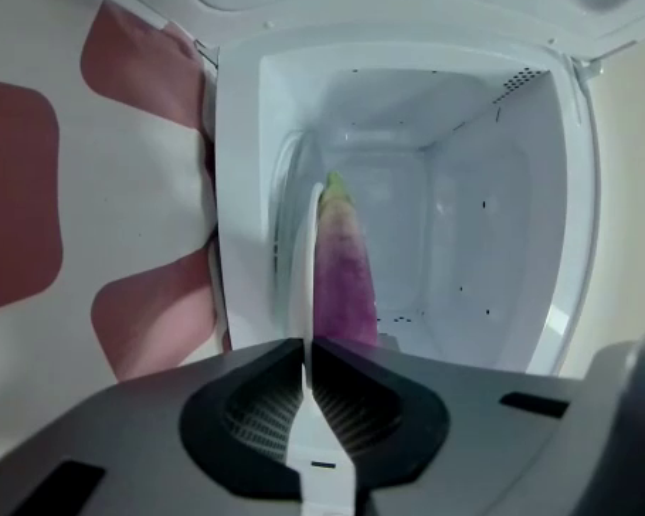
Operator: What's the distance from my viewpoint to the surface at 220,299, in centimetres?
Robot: 14.2 centimetres
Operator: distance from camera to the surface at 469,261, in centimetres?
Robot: 23.0 centimetres
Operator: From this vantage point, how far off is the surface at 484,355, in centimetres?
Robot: 18.5 centimetres
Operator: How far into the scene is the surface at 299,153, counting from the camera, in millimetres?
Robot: 146 millimetres
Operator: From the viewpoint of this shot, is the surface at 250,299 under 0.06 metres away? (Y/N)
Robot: N
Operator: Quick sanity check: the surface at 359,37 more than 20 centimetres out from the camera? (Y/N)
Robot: N
